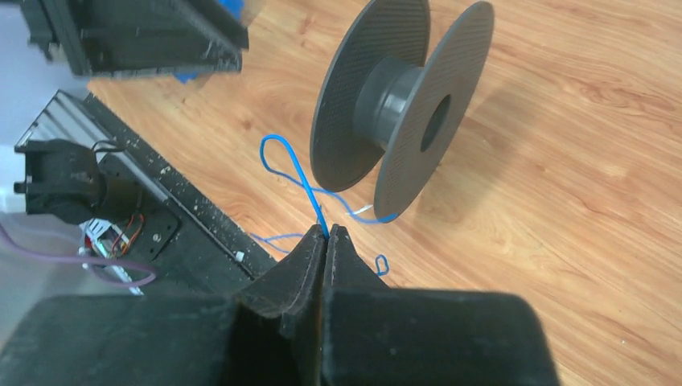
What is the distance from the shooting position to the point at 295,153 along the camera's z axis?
0.46 metres

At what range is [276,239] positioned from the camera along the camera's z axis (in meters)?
0.43

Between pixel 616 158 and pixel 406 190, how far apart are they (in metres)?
0.23

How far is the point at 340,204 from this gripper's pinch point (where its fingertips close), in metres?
0.27

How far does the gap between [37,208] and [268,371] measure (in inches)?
17.73

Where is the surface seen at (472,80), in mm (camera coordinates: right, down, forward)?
(118, -96, 299)

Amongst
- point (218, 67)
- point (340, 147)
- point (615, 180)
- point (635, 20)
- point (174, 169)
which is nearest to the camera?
point (218, 67)

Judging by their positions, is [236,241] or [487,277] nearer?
[487,277]

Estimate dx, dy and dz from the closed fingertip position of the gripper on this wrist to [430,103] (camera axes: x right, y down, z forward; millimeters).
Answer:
(71, -79, 92)

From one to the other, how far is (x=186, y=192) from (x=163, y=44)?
34.7 cm

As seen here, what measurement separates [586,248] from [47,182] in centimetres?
56.3

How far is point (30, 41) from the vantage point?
0.17m

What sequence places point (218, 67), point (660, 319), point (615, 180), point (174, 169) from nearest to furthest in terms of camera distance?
point (218, 67) → point (660, 319) → point (615, 180) → point (174, 169)

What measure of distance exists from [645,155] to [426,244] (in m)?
0.23

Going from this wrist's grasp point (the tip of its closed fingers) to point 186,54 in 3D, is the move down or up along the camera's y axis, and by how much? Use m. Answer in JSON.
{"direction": "up", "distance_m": 0.097}

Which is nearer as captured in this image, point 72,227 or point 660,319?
point 660,319

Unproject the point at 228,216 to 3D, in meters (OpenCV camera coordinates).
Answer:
(-0.148, 0.035, 0.466)

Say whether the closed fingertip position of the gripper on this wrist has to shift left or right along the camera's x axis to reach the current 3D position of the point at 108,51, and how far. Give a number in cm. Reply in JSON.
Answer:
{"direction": "left", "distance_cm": 11.9}

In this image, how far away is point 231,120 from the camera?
0.50 metres

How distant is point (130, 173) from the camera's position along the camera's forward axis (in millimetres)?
530

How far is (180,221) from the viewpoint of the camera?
0.48m

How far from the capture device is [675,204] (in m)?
0.32

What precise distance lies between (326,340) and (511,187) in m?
0.39

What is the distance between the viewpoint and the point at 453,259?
14.45 inches

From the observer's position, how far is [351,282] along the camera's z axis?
3.26 inches

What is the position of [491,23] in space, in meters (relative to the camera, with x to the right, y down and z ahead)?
(0.121, -0.132, 0.269)

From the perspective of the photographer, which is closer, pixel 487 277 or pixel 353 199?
pixel 487 277
